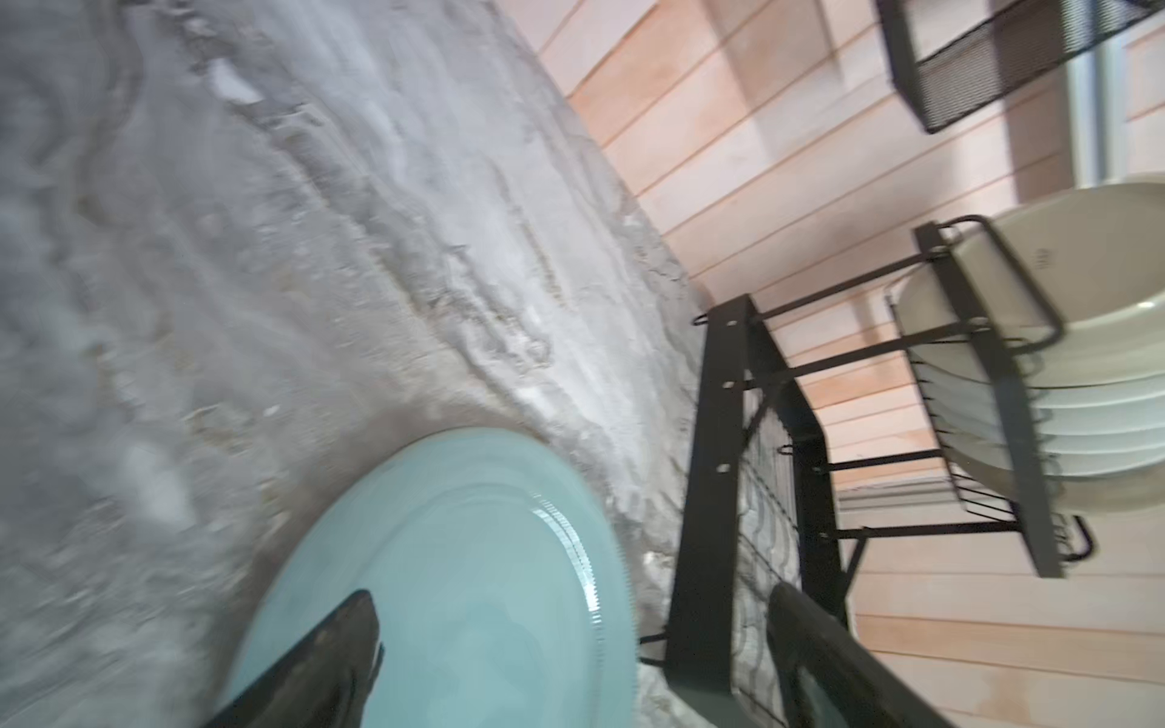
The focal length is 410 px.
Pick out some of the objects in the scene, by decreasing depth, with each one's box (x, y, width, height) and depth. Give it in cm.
black metal dish rack: [643, 216, 452, 512], 48.5 cm
light blue plate: [222, 429, 415, 299], 23.1 cm

